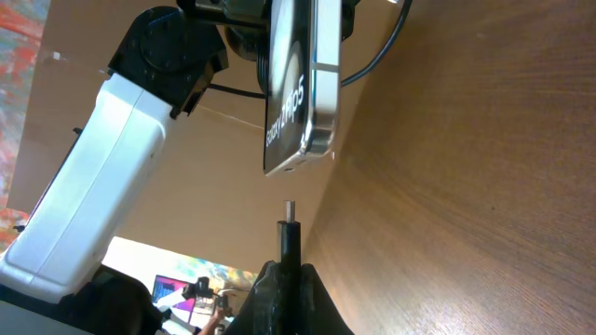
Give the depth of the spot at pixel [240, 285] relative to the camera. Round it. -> About 2.56 meters from the camera.
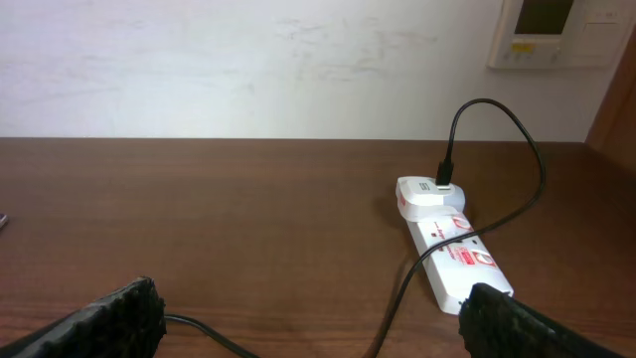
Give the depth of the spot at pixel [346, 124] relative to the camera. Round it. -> About 0.62 meters from the camera.
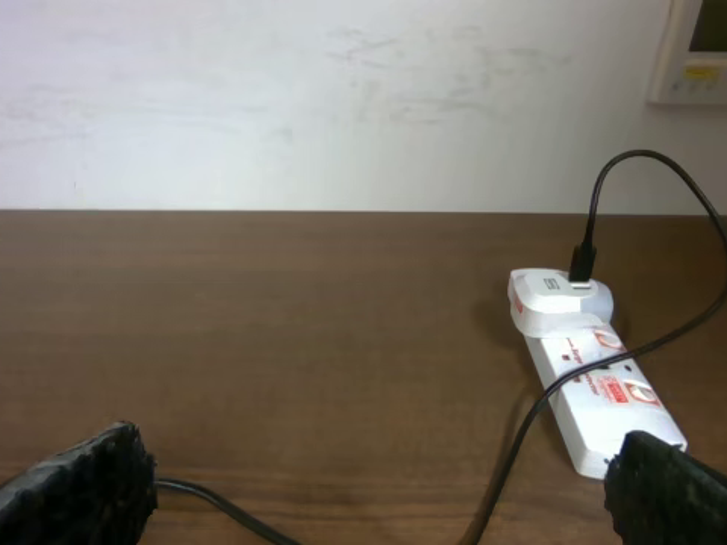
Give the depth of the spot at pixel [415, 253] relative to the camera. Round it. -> About 0.53 meters from the camera.
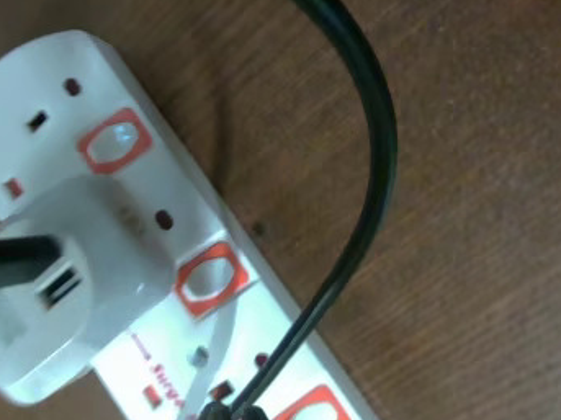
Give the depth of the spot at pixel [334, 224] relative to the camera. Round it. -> About 0.18 meters from the camera.
